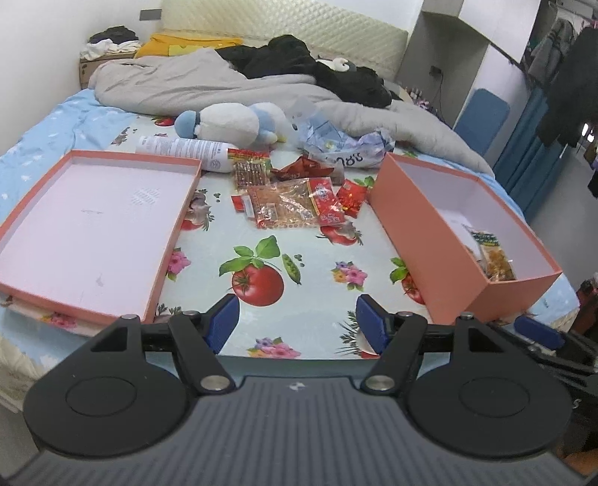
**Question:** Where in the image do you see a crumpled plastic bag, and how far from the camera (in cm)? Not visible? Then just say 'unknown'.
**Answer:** x=336, y=142, 69 centimeters

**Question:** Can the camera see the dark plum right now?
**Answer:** no

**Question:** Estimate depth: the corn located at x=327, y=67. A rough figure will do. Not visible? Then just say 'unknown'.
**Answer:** unknown

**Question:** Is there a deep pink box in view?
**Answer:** yes

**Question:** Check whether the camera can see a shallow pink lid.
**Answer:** yes

